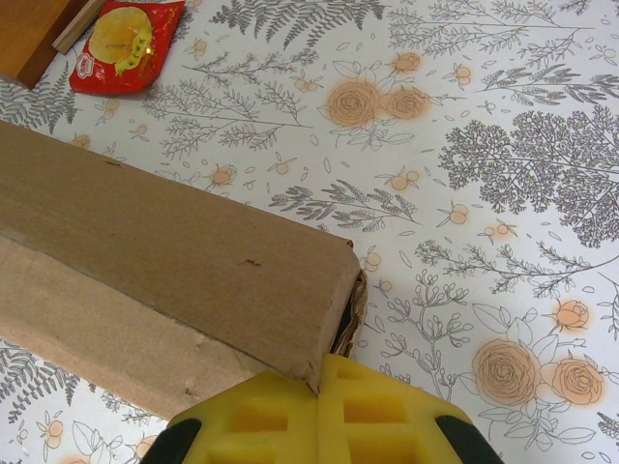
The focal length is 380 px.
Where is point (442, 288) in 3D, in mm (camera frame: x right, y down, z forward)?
(87, 38, 253)

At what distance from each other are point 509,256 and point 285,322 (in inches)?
8.54

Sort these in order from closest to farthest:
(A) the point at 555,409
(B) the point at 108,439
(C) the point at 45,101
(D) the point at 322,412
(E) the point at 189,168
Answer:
(D) the point at 322,412 < (A) the point at 555,409 < (B) the point at 108,439 < (E) the point at 189,168 < (C) the point at 45,101

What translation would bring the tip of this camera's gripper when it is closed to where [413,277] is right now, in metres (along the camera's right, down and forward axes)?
(0.068, -0.004, 0.164)

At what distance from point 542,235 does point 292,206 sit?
17.4 cm

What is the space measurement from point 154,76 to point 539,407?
0.383 m

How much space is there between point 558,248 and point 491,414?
116 mm

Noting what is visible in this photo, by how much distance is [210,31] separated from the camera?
34.4cm

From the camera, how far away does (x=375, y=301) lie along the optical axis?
0.256m

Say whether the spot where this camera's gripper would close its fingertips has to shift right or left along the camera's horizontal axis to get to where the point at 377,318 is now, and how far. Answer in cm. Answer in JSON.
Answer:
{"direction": "right", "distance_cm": 4.3}

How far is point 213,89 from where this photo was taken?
1.064ft

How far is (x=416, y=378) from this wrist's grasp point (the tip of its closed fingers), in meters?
0.170

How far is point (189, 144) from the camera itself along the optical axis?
312 mm

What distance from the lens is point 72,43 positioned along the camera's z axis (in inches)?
14.14

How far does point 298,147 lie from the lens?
0.975 ft

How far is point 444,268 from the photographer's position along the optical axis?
256 millimetres

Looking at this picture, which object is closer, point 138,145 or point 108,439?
point 108,439

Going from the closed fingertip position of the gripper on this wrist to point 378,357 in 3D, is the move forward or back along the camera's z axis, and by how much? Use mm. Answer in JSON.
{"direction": "forward", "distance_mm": 153}

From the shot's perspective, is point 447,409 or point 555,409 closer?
point 447,409

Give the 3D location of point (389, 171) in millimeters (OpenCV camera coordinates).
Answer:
(57, -45, 281)

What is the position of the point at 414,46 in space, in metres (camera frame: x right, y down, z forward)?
(0.084, -0.152, 0.309)

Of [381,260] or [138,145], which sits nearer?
[381,260]

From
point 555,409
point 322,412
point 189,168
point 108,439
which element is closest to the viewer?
point 322,412

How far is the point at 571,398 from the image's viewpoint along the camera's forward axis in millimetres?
225

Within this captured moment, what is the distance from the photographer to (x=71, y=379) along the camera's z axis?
27.1 centimetres

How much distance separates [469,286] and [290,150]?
165 millimetres

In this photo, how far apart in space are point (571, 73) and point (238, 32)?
276 millimetres
